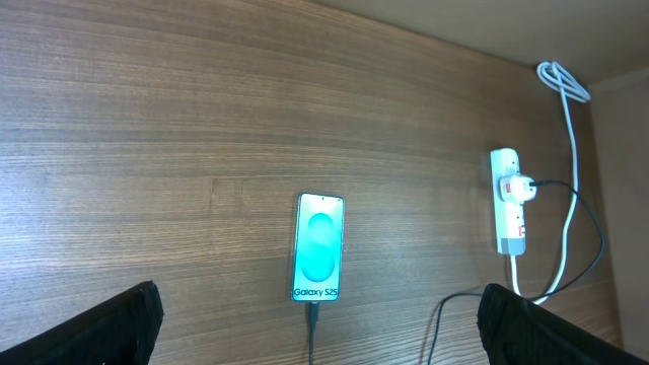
In a frame centered on the phone located at (x=320, y=209) with image x pointing right, is the x coordinate of the white adapter located at (x=514, y=192) negative or positive?
[1] negative
[2] positive
Answer:
2
Gust hitting the white adapter located at (x=514, y=192) on its outward-facing side: would it move right or left in the photo?
[1] left
[2] right
Answer:
1
